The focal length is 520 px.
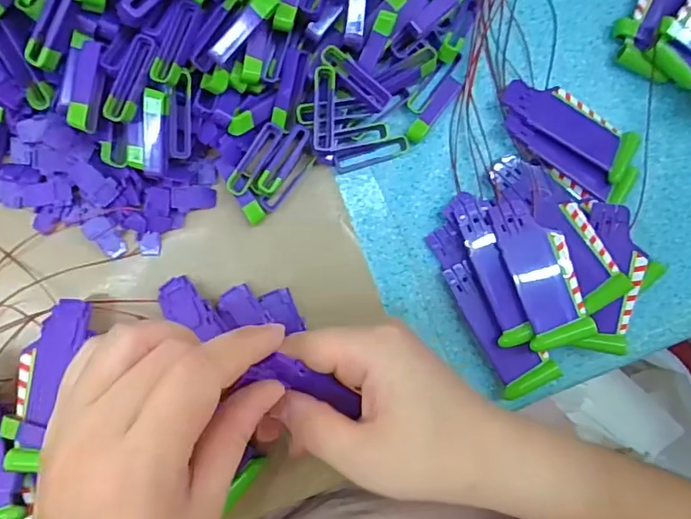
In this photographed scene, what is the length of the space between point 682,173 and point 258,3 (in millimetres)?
283

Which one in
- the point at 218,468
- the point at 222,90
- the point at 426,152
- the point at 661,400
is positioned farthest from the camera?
the point at 661,400

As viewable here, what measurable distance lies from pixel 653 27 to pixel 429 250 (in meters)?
0.196

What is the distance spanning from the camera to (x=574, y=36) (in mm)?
334

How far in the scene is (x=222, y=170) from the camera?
31.2 centimetres

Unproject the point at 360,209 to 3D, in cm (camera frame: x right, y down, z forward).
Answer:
(1.0, -3.2, 32.7)

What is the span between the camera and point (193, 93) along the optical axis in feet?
0.949

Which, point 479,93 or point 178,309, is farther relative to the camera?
point 479,93

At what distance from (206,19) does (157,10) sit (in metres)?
0.025

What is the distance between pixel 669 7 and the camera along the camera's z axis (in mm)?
322

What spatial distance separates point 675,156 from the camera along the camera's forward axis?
0.338 m

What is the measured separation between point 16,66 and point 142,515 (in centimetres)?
23.7

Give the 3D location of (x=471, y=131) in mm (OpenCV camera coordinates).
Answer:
(80, -81, 329)

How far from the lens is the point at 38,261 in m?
0.310

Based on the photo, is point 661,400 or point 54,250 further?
point 661,400

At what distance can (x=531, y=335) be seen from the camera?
0.998 ft

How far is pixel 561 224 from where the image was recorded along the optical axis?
12.21 inches

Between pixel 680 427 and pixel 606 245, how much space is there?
579mm

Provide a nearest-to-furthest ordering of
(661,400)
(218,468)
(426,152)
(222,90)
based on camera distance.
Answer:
(218,468)
(222,90)
(426,152)
(661,400)

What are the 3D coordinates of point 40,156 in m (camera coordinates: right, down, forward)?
(-0.172, -0.058, 0.294)

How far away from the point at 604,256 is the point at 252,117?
0.221 metres

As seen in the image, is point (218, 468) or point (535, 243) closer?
point (218, 468)

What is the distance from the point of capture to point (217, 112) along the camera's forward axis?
28.9 centimetres
